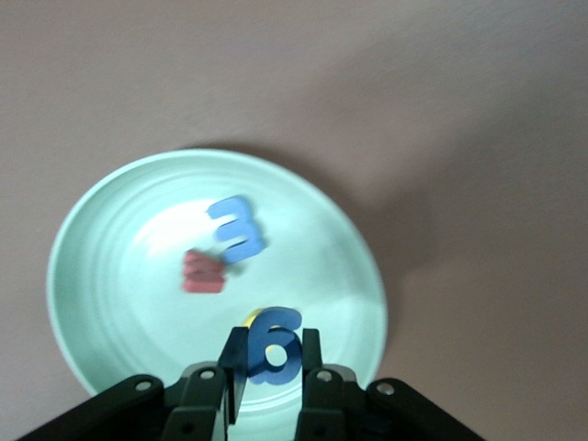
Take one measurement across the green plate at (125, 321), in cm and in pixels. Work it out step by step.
Physical size ≈ 18.8 cm
Edge pixels: (47, 274), (375, 265)
Size in pixels = √((375 - 47)² + (274 - 265)²) = 328 px
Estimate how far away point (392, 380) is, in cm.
11.1
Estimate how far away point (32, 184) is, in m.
0.223
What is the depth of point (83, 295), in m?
0.226
